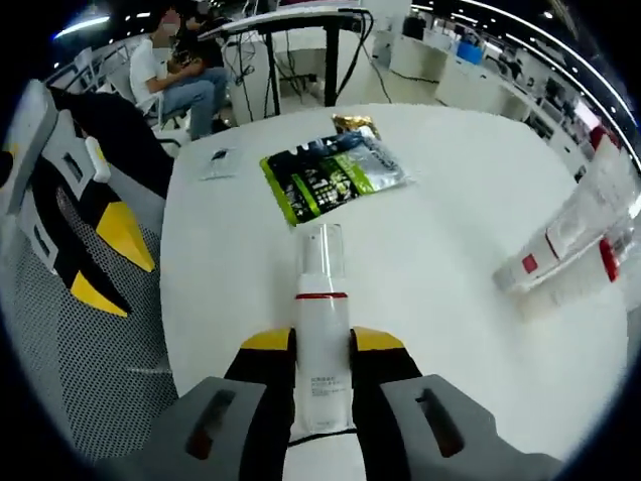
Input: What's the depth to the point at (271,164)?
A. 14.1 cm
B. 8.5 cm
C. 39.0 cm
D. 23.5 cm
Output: D
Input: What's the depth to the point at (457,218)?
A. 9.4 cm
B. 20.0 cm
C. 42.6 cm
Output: B
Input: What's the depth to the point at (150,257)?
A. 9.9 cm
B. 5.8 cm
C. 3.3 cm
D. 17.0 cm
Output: A
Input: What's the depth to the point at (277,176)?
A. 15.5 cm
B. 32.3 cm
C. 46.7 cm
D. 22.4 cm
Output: D
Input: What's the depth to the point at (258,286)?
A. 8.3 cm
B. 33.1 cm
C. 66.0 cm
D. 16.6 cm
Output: D
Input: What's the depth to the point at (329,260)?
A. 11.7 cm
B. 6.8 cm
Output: A
